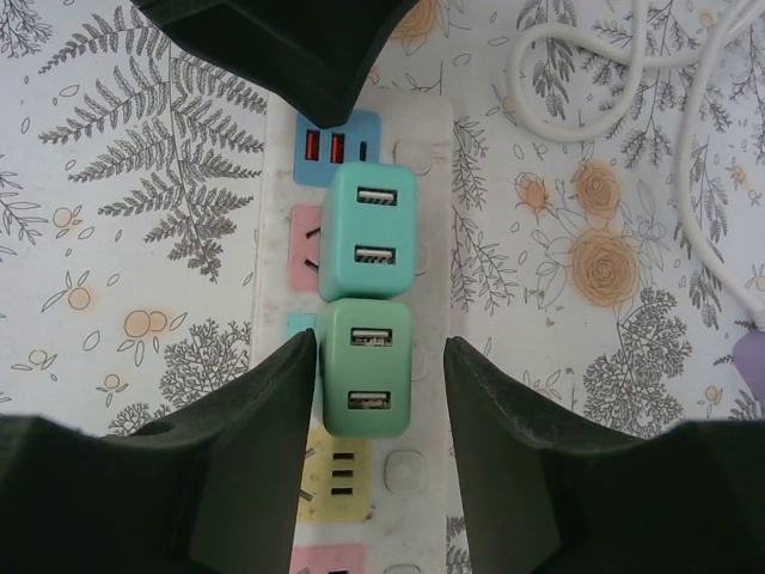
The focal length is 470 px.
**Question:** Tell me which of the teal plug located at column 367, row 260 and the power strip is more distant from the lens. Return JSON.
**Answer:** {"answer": "power strip"}

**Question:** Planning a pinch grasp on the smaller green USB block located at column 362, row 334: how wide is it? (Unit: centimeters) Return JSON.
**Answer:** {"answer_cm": 2.6}

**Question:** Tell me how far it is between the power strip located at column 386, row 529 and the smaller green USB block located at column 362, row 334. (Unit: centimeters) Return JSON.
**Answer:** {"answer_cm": 8.6}

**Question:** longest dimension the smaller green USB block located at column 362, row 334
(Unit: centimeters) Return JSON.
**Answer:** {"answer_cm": 3.9}

